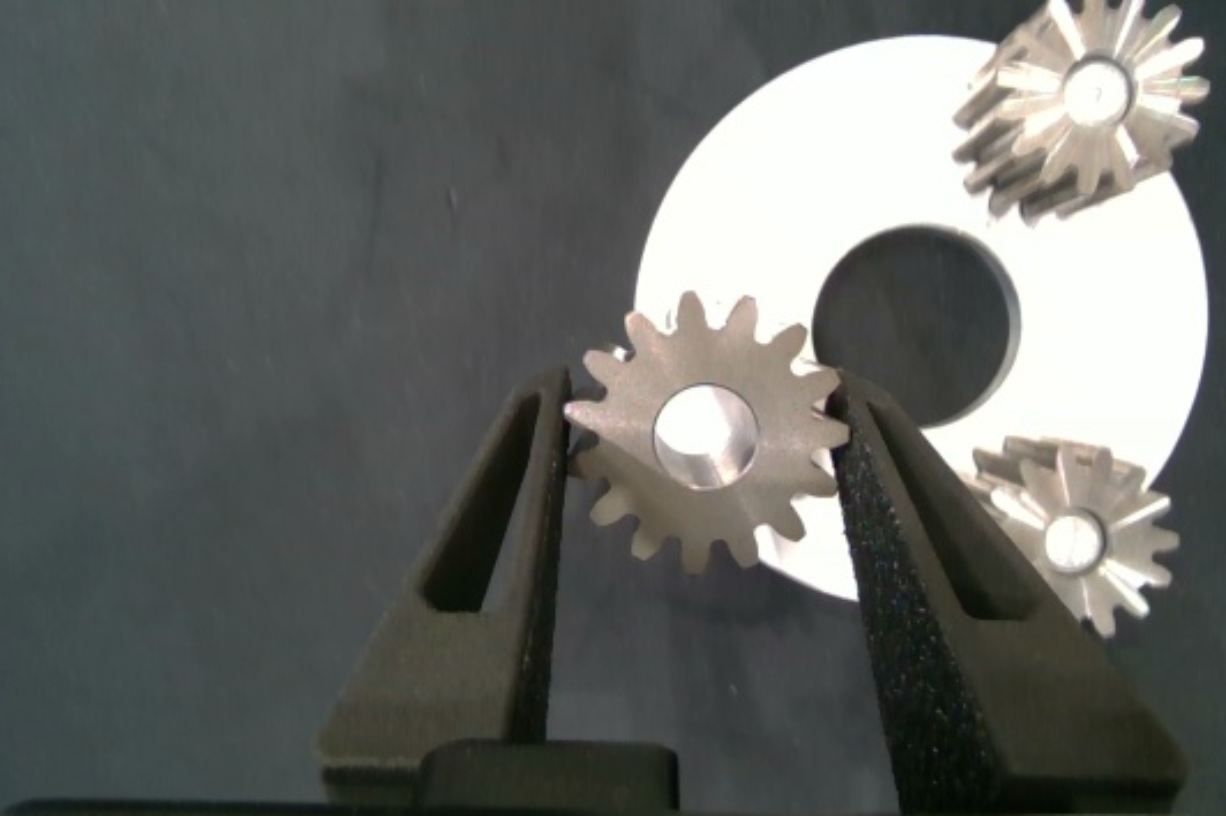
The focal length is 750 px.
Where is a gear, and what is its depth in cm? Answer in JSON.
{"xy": [715, 494], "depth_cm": 11.0}
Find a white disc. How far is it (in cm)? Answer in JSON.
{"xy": [823, 169], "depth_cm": 18.1}
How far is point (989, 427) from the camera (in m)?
0.185
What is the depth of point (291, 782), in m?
0.207
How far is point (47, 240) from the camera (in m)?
0.200
